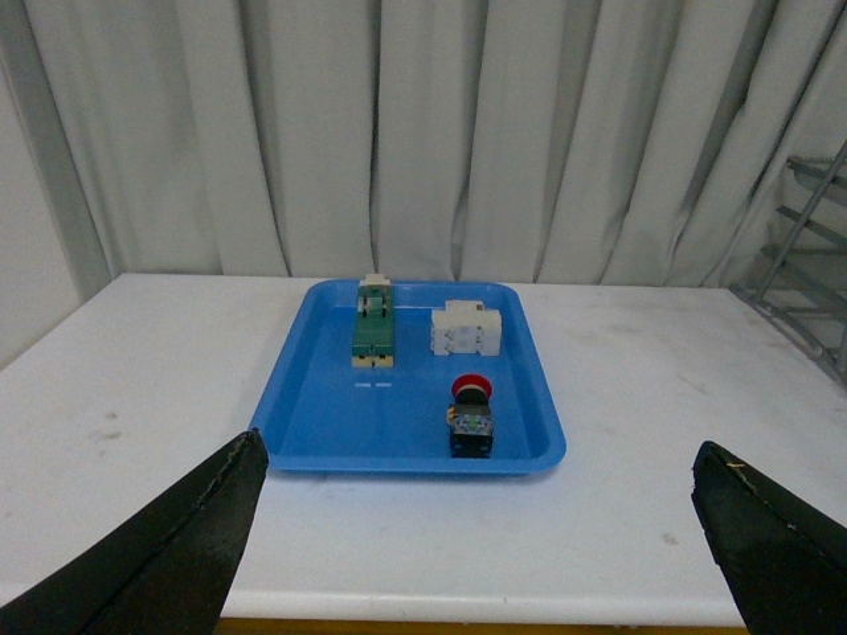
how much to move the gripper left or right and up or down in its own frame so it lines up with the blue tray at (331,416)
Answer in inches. It's 3.8 in left and 10.3 in down.
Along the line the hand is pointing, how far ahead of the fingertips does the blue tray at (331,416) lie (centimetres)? Around 32.0 cm forward.
